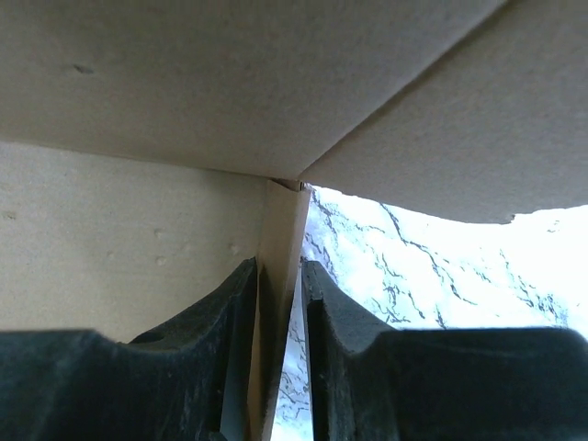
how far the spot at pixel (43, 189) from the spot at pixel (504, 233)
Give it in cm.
20.8

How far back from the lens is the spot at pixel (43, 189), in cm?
14.7

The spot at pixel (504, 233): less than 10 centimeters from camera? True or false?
False

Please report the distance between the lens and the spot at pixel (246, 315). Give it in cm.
10.8

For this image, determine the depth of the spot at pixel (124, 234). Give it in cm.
15.3

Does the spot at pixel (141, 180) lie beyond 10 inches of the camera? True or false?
False

